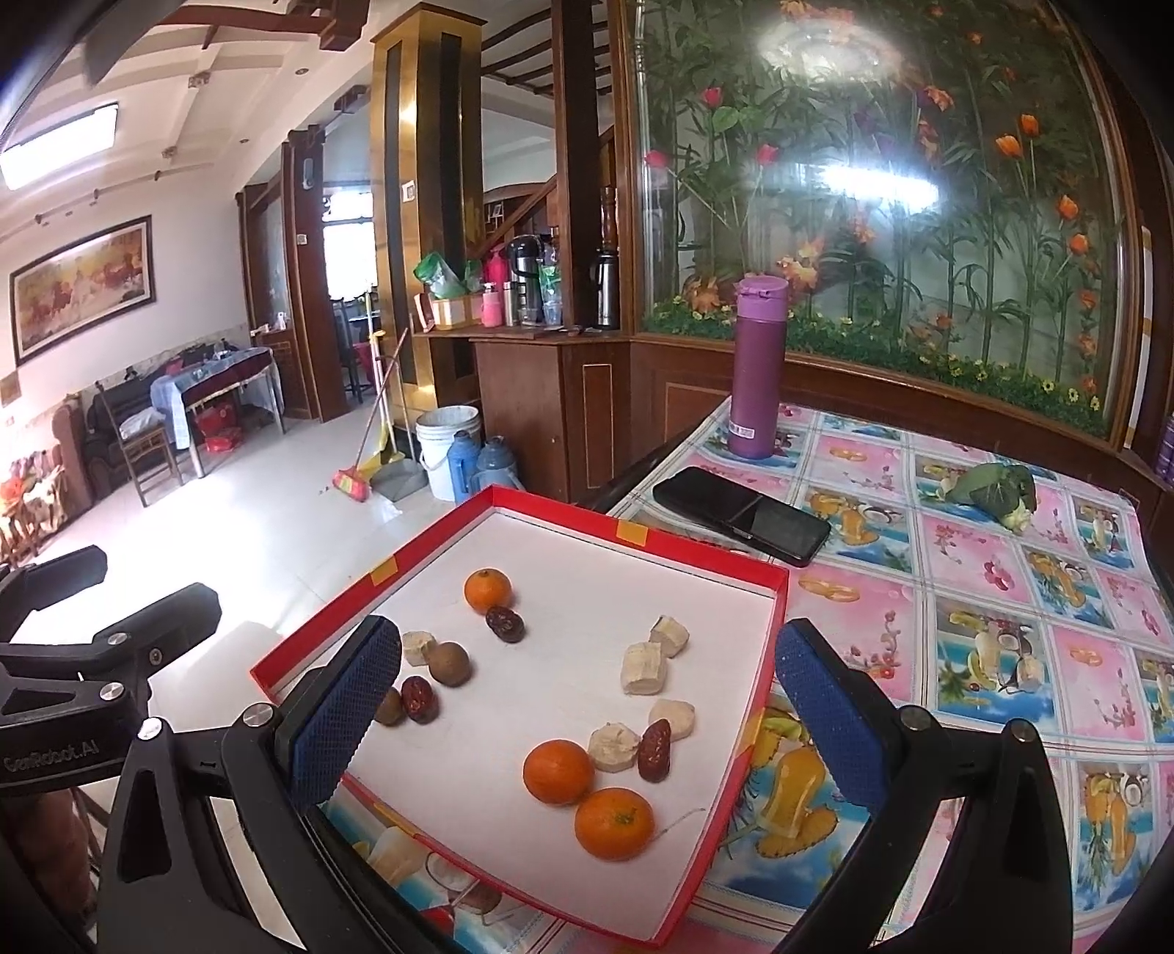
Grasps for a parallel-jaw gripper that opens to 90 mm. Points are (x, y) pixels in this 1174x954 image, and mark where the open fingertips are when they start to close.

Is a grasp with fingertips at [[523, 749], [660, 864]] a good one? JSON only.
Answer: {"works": true}

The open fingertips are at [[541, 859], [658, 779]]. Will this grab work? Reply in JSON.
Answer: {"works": true}

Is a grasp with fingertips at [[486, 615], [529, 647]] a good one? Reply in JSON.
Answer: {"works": false, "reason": "finger_hits_object"}

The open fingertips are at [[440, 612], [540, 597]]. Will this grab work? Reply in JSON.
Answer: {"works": true}

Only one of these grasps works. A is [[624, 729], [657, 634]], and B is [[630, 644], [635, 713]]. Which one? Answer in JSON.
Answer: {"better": "B", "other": "blocked"}

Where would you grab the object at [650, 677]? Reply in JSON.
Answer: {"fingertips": [[603, 676], [680, 677]]}

